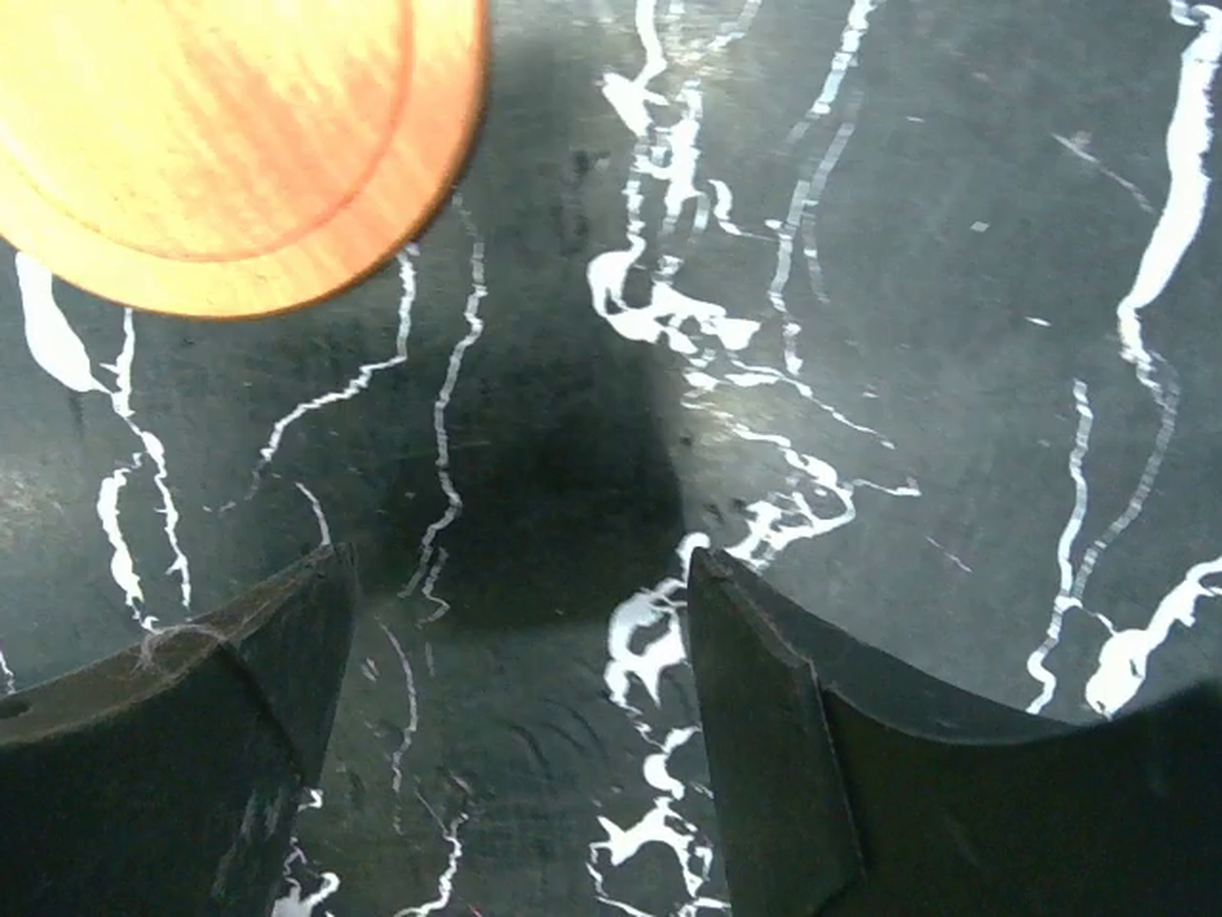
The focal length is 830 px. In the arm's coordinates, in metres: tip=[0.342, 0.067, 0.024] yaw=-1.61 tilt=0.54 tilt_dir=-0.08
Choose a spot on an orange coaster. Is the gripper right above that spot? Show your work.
Orange coaster: at (205, 148)
Where the gripper would land: (516, 535)
Offset right in the image: about -0.047 m
Offset up in the image: about 0.071 m
Image right, in the arm's axes = (cos(yaw), sin(yaw)) = (cos(-1.61), sin(-1.61)) = (-0.039, -0.999)
Image up, in the arm's axes = (-sin(yaw), cos(yaw)) = (0.999, -0.039)
Move = offset right * image right + offset up * image up = -0.047 * (-0.039, -0.999) + 0.071 * (0.999, -0.039) = (0.073, 0.044) m
New position = tip + move = (0.342, 0.067) + (0.073, 0.044) = (0.415, 0.111) m
Distance to move = sqrt(0.073^2 + 0.044^2) = 0.085 m
Lined up (within 0.02 m)? 0.085 >= 0.02, so no
